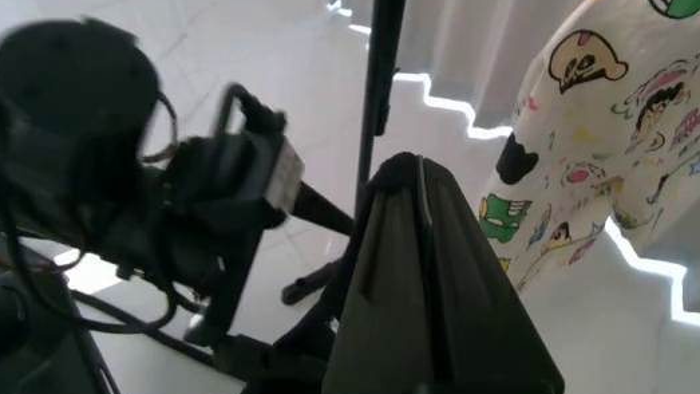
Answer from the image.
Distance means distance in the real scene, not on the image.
The spot at (x=79, y=2) to the spot at (x=331, y=153), how far? Roughly is fine.
130 centimetres.
Report the depth value at the spot at (x=79, y=2). Roughly is fine.
178 centimetres.
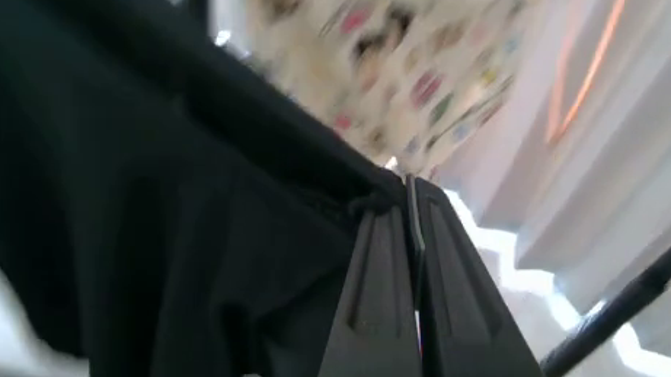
The spot at (x=574, y=168) to the spot at (x=600, y=168), how far? Roughly is fine.
7 centimetres.
Report the depth value at the spot at (x=447, y=82). Roughly is fine.
61 centimetres.
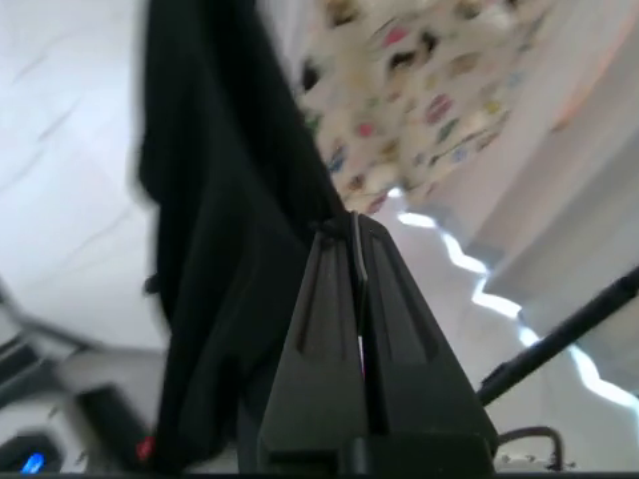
The spot at (x=593, y=346) to the spot at (x=570, y=293), how far? Roughly is fine.
19 centimetres.
Report the depth value at the spot at (x=521, y=188). Roughly is fine.
126 centimetres.
